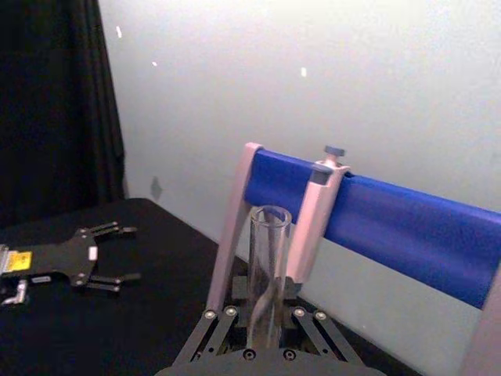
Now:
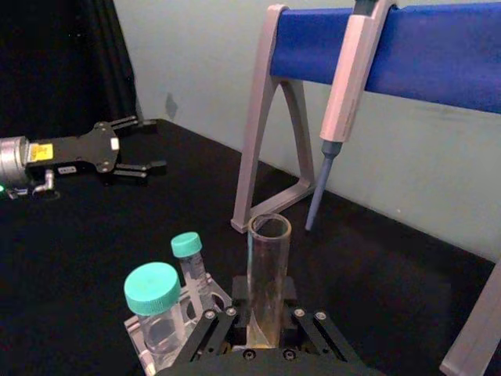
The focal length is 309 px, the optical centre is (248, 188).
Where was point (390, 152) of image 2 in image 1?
[354, 270]
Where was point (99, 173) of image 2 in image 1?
[72, 286]
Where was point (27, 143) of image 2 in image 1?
[6, 251]
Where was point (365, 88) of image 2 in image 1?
[324, 236]
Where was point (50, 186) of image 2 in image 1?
[21, 299]
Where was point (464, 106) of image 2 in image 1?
[403, 271]
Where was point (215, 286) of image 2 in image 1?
out of view
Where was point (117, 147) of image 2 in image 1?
[94, 257]
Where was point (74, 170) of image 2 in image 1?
[49, 279]
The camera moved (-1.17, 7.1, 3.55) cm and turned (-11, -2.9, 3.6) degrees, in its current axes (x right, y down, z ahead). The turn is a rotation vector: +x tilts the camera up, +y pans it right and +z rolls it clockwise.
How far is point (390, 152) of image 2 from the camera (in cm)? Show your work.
In image 1: (354, 270)
Lens distortion: small
With the camera's turn undone = (354, 270) rotated by (11, 2.9, -3.6) degrees = (371, 203)
Shift in y = 203 − 152 = 51 px
Pixels from centre = 203 − 188 = 15 px
Depth = (focal length × move down − pixels from centre × move ahead) / shift = (309 × 7.1 − 15 × 3.55) / 51 = (2193.9 − 53.25) / 51 = 2140.65 / 51 = 42.0 cm
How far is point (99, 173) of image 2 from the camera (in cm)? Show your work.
In image 1: (72, 286)
Lens distortion: small
With the camera's turn undone = (72, 286) rotated by (11, 2.9, -3.6) degrees = (103, 232)
Shift in y = 232 − 173 = 59 px
Pixels from centre = 232 − 188 = 44 px
Depth = (focal length × move down − pixels from centre × move ahead) / shift = (309 × 7.1 − 44 × 3.55) / 59 = (2193.9 − 156.2) / 59 = 2037.7 / 59 = 34.5 cm
